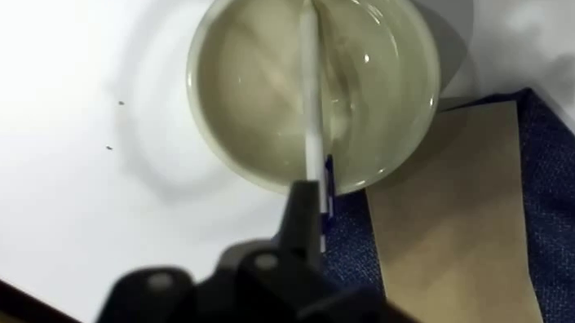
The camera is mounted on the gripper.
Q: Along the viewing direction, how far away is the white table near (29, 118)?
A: Around 37.5 cm.
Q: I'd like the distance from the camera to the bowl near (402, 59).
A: Roughly 31.6 cm.
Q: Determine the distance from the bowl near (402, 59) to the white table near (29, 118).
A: About 22.1 cm apart.
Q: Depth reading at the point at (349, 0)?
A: The camera is 31.1 cm from the point at (349, 0).
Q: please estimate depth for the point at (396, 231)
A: 37.9 cm or so.
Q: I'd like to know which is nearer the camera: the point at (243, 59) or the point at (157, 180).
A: I'd say the point at (243, 59).
